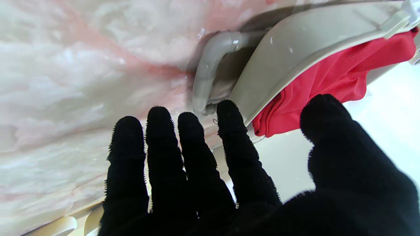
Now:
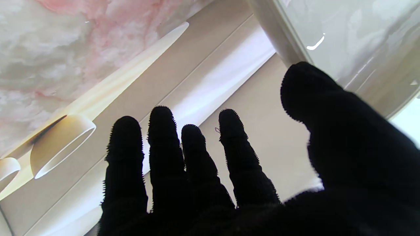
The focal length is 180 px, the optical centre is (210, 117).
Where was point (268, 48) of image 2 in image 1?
hidden
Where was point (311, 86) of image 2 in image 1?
on the gripper
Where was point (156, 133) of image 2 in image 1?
on the gripper
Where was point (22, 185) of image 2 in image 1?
out of view
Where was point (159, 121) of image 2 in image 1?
on the gripper
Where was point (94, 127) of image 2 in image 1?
hidden
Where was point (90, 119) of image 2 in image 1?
hidden
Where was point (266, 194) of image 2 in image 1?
on the gripper
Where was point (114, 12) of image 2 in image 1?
hidden
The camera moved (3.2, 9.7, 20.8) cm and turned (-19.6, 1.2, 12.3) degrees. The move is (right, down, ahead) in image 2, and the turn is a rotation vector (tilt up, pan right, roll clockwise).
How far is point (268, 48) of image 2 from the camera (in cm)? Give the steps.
Same point in image 1: hidden, so can't triangulate
Depth by eye ~ 34.0 cm
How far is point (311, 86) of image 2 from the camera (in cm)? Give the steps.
Same point in image 1: it moves with the camera, so can't triangulate
Depth by eye ~ 7.3 cm
